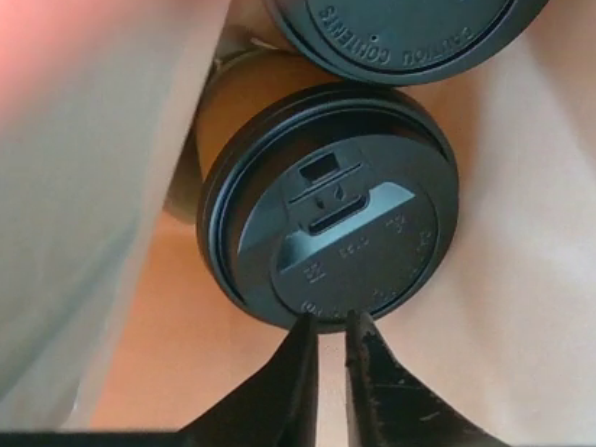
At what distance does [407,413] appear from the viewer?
0.281ft

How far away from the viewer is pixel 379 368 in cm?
10.6

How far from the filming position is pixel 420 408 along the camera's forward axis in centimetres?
8.8

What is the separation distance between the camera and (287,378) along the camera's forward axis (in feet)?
0.332

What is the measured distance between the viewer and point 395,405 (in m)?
0.088
